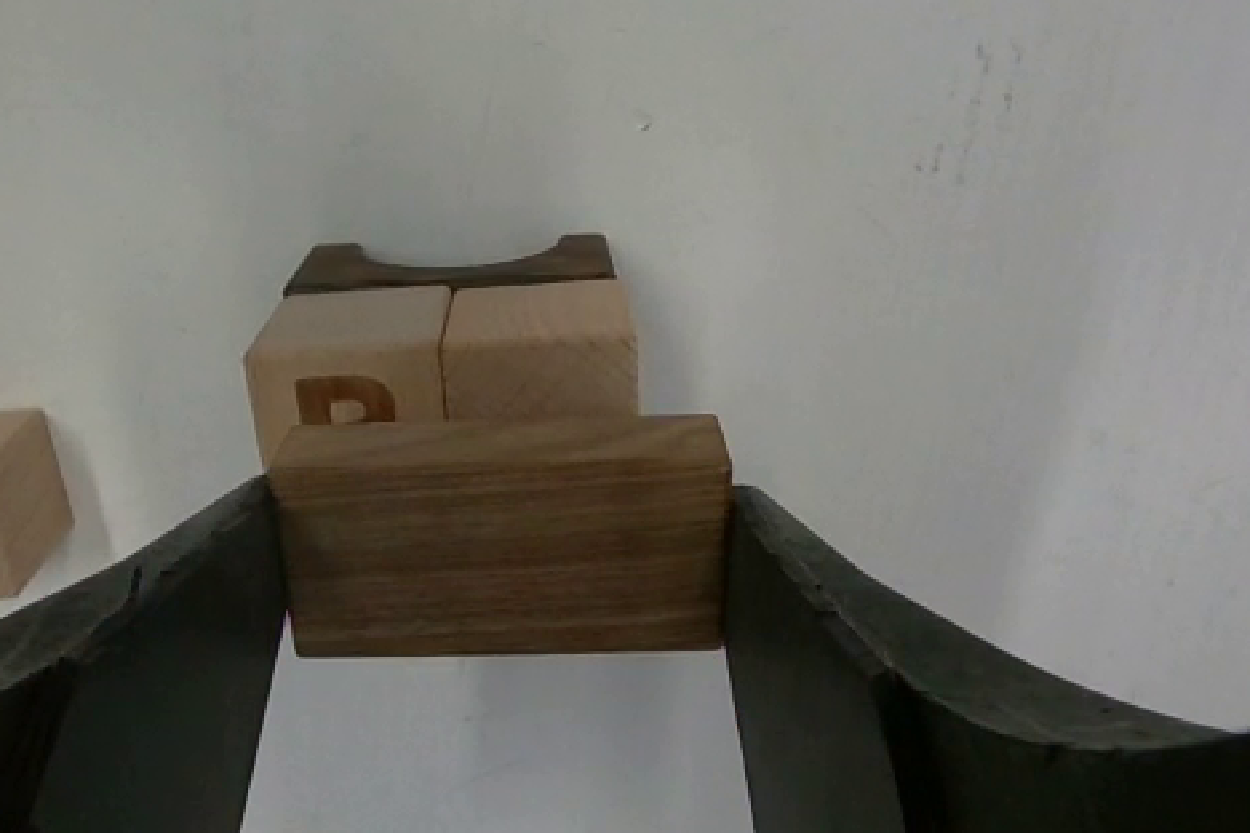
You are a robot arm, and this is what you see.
To push the light tan cube at (340,356) aside, should the gripper travel along the right or left part of the frame?
left
Suppose the image is mirrored top-to-bottom; is the brown rectangular block at (564,535) then positioned higher in it than the light tan cube at (340,356)?
yes
To stop the brown rectangular block at (564,535) from being pushed sideways into the light tan cube at (340,356), which side of the brown rectangular block at (564,535) should a stopper go on, right or left, as the camera sees it?
left
